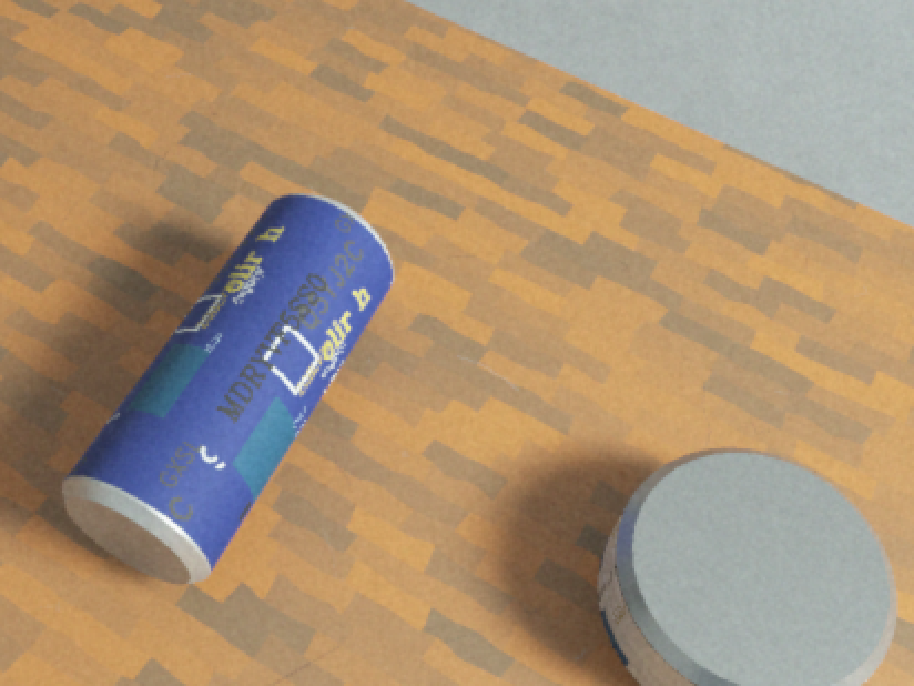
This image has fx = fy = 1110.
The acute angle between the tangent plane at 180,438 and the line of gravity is 79 degrees.
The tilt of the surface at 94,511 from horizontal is 89 degrees.
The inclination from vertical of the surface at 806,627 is 90 degrees.
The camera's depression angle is 56 degrees.
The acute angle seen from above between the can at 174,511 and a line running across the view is 65 degrees.
